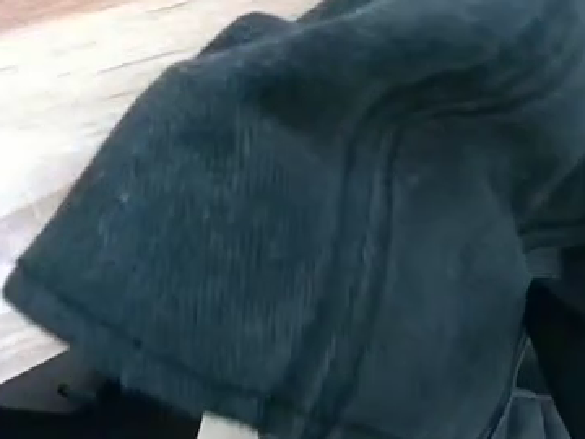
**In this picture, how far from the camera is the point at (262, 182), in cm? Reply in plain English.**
The point at (262, 182) sits about 7cm away.

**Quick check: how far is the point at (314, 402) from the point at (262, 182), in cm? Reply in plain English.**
~3cm

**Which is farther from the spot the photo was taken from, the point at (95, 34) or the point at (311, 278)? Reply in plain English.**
That's the point at (95, 34).

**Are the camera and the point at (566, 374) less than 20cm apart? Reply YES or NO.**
YES

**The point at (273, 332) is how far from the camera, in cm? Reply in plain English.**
I'd say 7cm.

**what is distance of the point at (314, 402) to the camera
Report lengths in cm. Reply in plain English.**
The camera is 7cm from the point at (314, 402).

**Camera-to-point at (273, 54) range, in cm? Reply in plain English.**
I'd estimate 6cm.

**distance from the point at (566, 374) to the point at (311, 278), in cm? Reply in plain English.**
It comes to 5cm.

